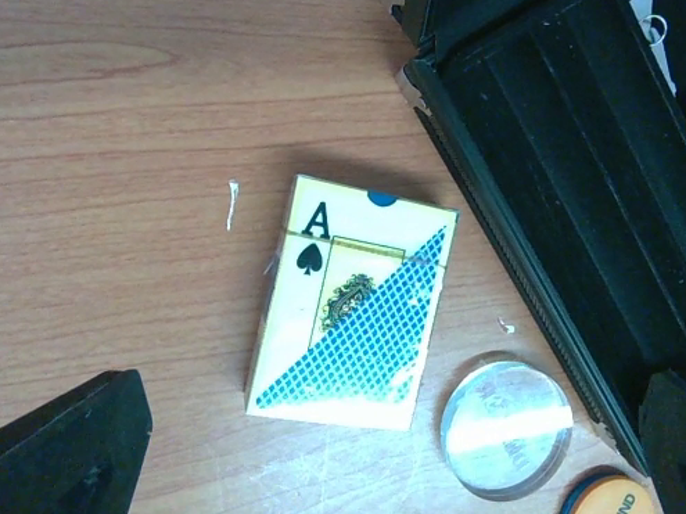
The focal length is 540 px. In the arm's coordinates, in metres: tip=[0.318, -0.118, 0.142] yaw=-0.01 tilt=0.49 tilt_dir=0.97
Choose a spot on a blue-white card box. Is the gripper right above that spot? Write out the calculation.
Blue-white card box: at (348, 311)
Going straight down, the gripper lands at: (310, 295)
Offset right in the picture: about 0.014 m
Offset up in the picture: about -0.007 m
Picture right, in the arm's axes = (cos(yaw), sin(yaw)) = (cos(-0.01), sin(-0.01)) = (1.000, -0.010)
Picture up, in the arm's axes = (-sin(yaw), cos(yaw)) = (0.010, 1.000)
Move = offset right * picture right + offset up * picture up = 0.014 * (1.000, -0.010) + (-0.007) * (0.010, 1.000) = (0.014, -0.007) m
Goal = tip + move = (0.318, -0.118) + (0.014, -0.007) = (0.332, -0.125) m
Distance to move = sqrt(0.014^2 + (-0.007)^2) = 0.016 m
Lined up (within 0.02 m)? 0.016 < 0.02, so yes
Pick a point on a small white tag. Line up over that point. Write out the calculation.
Small white tag: at (653, 28)
Going straight down, the gripper lands at: (310, 295)
Offset right in the picture: about 0.161 m
Offset up in the picture: about 0.114 m
Picture right, in the arm's axes = (cos(yaw), sin(yaw)) = (cos(-0.01), sin(-0.01)) = (1.000, -0.010)
Picture up, in the arm's axes = (-sin(yaw), cos(yaw)) = (0.010, 1.000)
Move = offset right * picture right + offset up * picture up = 0.161 * (1.000, -0.010) + 0.114 * (0.010, 1.000) = (0.162, 0.112) m
Goal = tip + move = (0.318, -0.118) + (0.162, 0.112) = (0.480, -0.006) m
Distance to move = sqrt(0.162^2 + 0.112^2) = 0.197 m
Lined up already (within 0.02 m)? 0.197 >= 0.02, so no
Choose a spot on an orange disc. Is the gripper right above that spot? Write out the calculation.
Orange disc: at (604, 513)
Going straight down, the gripper lands at: (310, 295)
Offset right in the picture: about 0.140 m
Offset up in the picture: about -0.116 m
Picture right, in the arm's axes = (cos(yaw), sin(yaw)) = (cos(-0.01), sin(-0.01)) = (1.000, -0.010)
Picture up, in the arm's axes = (-sin(yaw), cos(yaw)) = (0.010, 1.000)
Move = offset right * picture right + offset up * picture up = 0.140 * (1.000, -0.010) + (-0.116) * (0.010, 1.000) = (0.139, -0.117) m
Goal = tip + move = (0.318, -0.118) + (0.139, -0.117) = (0.457, -0.235) m
Distance to move = sqrt(0.139^2 + (-0.117)^2) = 0.182 m
Lined up (within 0.02 m)? 0.182 >= 0.02, so no
